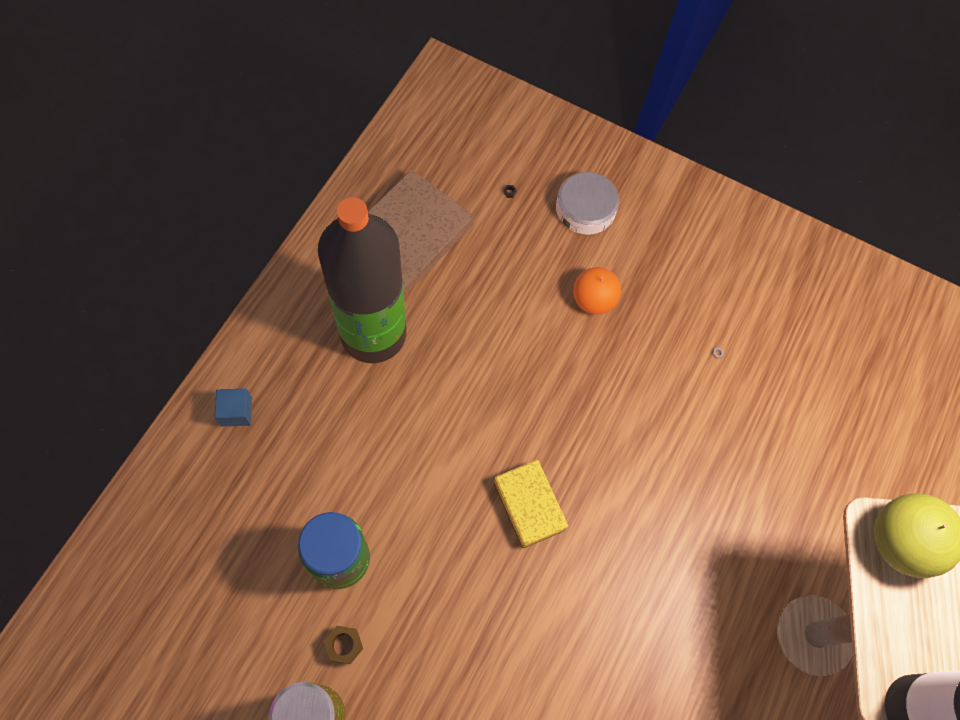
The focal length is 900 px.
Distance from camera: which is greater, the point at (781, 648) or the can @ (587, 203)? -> The can @ (587, 203)
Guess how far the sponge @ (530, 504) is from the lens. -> Approx. 1082 mm
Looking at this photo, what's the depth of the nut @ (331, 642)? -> Approx. 1022 mm
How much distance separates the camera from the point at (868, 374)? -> Approx. 1193 mm
